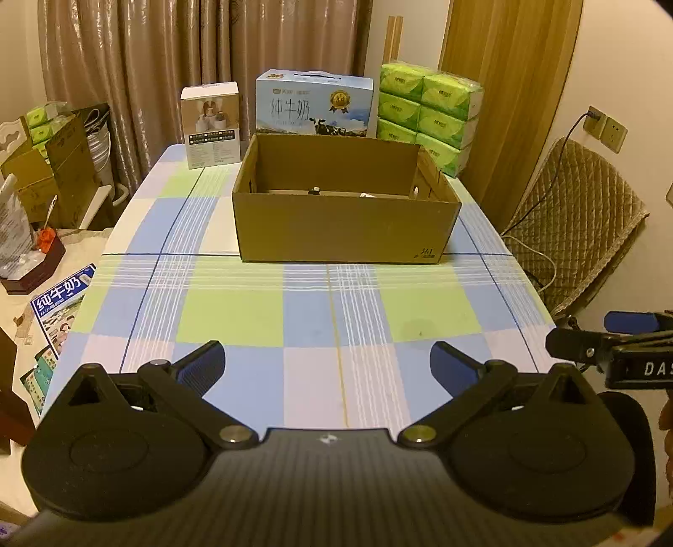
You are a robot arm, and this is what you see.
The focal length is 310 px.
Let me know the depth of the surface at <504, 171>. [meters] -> 0.961
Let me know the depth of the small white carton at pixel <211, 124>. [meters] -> 0.623
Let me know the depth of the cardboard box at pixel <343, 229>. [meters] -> 0.457
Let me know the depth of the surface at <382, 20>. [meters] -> 1.021
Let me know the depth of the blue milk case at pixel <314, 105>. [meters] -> 0.657
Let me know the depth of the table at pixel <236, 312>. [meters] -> 0.424
